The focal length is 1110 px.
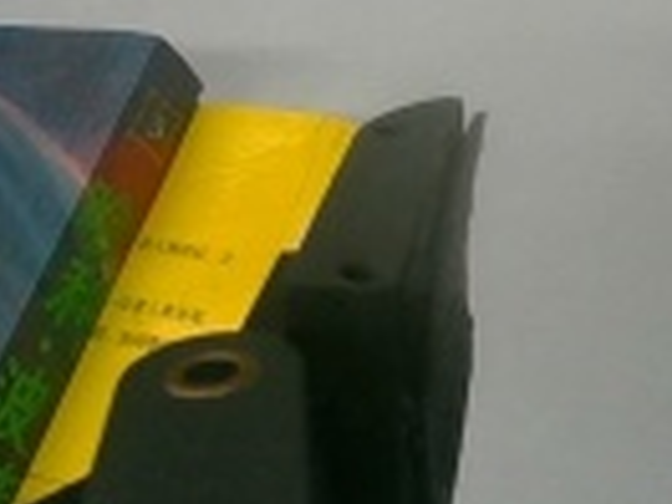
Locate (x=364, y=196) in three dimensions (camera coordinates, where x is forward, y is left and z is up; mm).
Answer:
(89, -2, 4)

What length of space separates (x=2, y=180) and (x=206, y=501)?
0.145 meters

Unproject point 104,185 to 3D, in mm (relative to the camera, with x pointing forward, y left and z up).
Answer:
(194, 38, 12)

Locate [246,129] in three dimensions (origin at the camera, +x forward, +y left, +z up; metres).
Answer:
(0.204, 0.015, 0.022)

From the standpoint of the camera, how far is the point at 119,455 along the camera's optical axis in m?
0.068

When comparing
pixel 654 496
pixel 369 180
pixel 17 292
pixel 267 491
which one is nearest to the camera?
pixel 267 491

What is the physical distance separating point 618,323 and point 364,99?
73 mm

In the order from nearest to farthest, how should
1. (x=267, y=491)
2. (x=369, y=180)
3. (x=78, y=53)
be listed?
(x=267, y=491) → (x=369, y=180) → (x=78, y=53)

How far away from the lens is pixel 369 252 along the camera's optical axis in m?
0.080

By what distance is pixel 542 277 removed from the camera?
0.600 ft

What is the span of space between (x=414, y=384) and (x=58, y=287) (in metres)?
0.121

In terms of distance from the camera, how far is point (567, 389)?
0.564 feet

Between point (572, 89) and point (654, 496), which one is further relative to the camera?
point (572, 89)

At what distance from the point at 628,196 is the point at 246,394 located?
124mm

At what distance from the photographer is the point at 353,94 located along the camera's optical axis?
0.221 m

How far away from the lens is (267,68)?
235mm

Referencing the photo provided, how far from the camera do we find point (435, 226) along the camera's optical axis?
0.277 feet

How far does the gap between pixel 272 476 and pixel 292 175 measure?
133 millimetres

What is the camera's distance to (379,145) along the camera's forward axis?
0.097 m

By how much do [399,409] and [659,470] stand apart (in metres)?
0.095

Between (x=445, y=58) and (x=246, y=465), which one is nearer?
(x=246, y=465)

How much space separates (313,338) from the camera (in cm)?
7.7

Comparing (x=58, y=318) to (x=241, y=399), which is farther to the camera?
(x=58, y=318)
